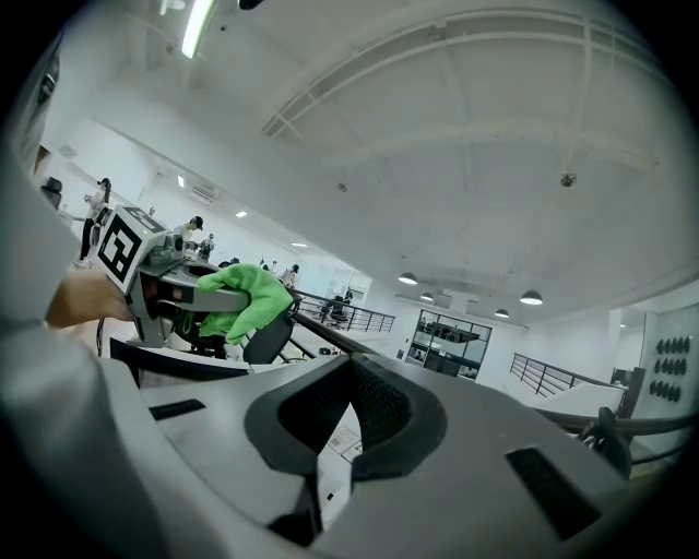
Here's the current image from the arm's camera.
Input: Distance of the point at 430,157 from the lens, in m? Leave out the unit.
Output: 2.18
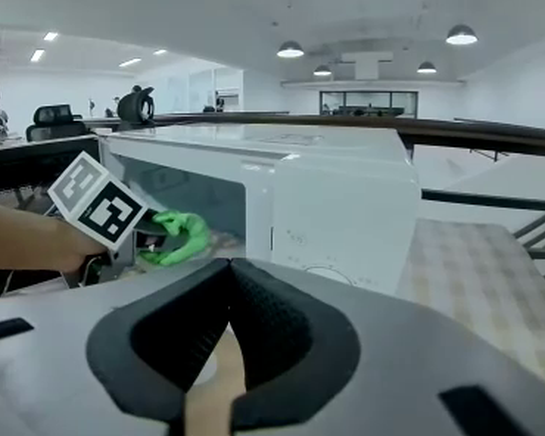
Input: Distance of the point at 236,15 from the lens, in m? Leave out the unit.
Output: 3.43
